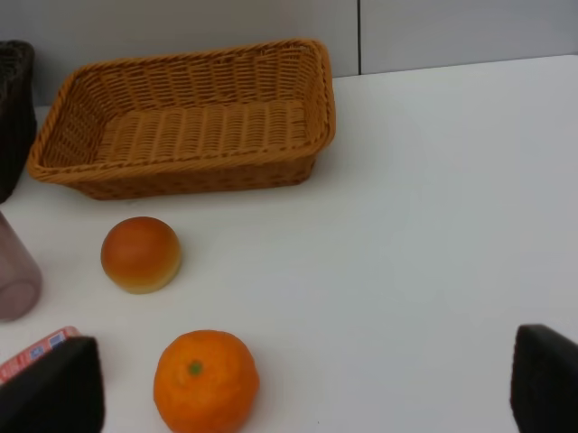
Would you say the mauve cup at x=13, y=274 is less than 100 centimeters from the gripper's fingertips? Yes
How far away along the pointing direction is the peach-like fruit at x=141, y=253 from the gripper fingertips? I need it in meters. 0.306 meters
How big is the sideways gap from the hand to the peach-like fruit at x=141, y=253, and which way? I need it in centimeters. Left by 12.4 centimeters
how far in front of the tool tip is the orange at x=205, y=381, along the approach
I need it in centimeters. 19.1 centimeters
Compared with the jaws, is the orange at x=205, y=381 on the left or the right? Left
